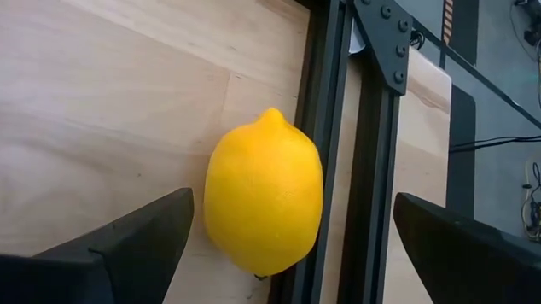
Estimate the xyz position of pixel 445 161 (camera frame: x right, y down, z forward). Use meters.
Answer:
(0.166, 0.009, 0.261)

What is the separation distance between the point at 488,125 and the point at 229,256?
296.6 centimetres

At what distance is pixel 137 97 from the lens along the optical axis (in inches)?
5.16

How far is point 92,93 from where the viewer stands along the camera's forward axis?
122 mm

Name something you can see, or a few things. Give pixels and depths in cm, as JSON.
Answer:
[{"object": "black frame rail", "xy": [325, 126], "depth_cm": 17.0}, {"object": "yellow lemon", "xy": [263, 203], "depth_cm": 10.8}]

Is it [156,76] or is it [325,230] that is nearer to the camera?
[156,76]

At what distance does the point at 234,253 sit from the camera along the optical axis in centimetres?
11.6

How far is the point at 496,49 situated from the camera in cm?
264.8

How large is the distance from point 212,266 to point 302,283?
4.9 cm

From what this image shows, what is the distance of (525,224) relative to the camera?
2.632 metres

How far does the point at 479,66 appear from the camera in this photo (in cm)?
242.5

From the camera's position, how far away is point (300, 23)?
0.618 ft

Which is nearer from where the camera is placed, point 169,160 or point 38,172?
point 38,172

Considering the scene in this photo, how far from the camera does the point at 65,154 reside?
0.375 ft

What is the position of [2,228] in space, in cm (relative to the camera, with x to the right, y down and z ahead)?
(-10.0, 2.8, 10.3)

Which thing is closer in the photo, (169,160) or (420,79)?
(169,160)

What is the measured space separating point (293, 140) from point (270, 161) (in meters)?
0.015

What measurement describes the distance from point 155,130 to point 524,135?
3.801 m
